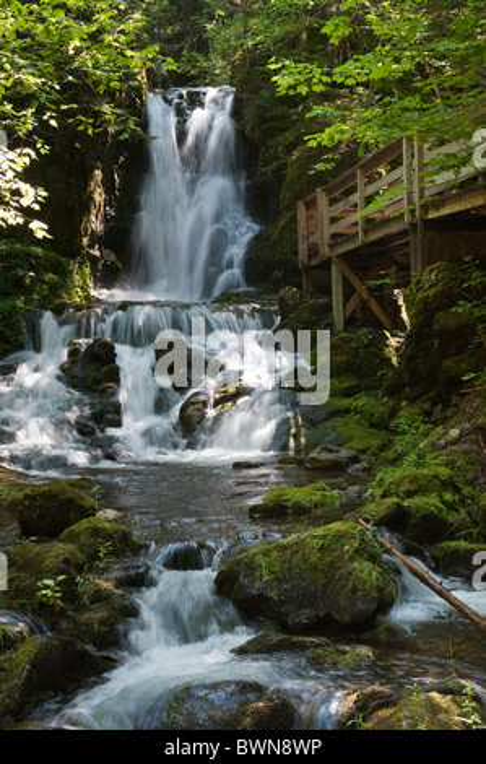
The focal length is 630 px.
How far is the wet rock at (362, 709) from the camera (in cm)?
334.4
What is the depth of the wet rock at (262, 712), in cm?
336.3
